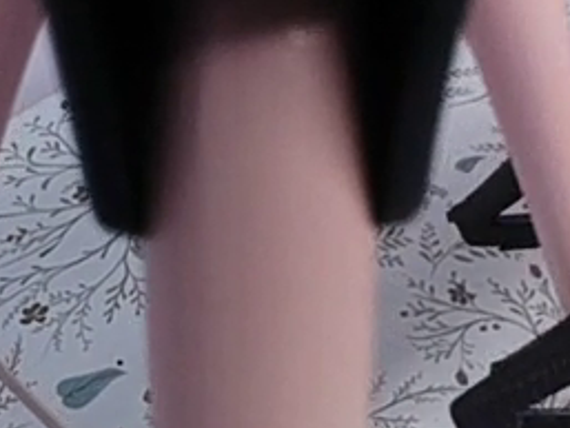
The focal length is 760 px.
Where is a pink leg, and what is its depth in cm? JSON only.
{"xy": [262, 238], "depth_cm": 4.5}
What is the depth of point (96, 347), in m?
0.354
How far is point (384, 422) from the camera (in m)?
0.327
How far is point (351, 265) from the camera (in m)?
0.047
